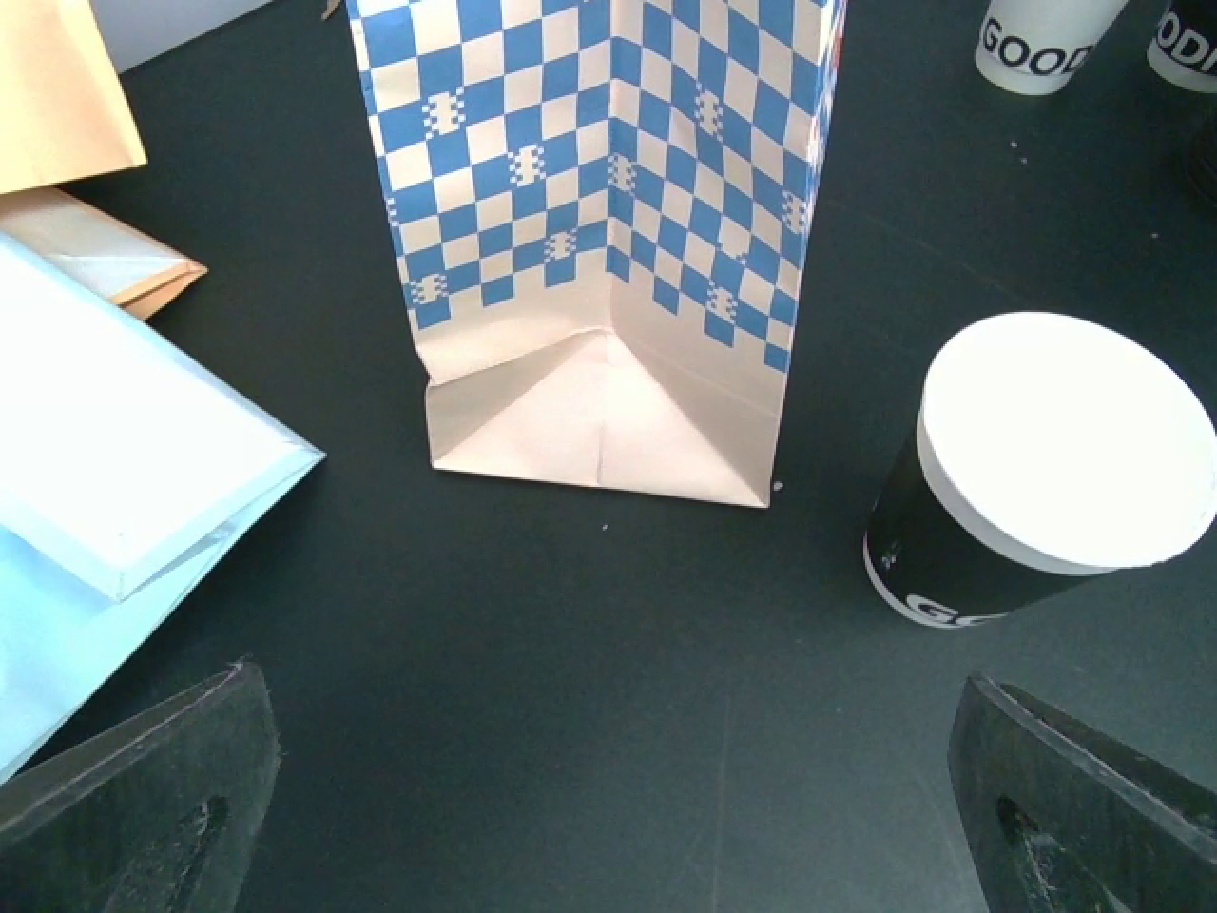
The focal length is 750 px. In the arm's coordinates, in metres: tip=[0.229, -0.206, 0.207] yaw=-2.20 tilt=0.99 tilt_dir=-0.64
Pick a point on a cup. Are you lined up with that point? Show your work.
Cup: at (1058, 461)
Going straight down, the gripper lands at: (609, 838)
Gap right in the image ≈ 0.132 m
Gap up in the image ≈ 0.094 m
Image right, in the arm's axes = (cos(yaw), sin(yaw)) = (cos(-2.20), sin(-2.20)) = (-0.589, -0.808)
Image up, in the arm's axes = (-sin(yaw), cos(yaw)) = (0.808, -0.589)
Move = gap right × image right + gap up × image up = 0.132 × (-0.589, -0.808) + 0.094 × (0.808, -0.589) = (-0.002, -0.162) m
Target = tip + move = (0.229, -0.206) + (-0.002, -0.162) = (0.227, -0.368) m
Distance to move = √((-0.002)² + (-0.162)²) = 0.162 m
Lined up (within 0.02 m)? 0.162 ≥ 0.02, so no
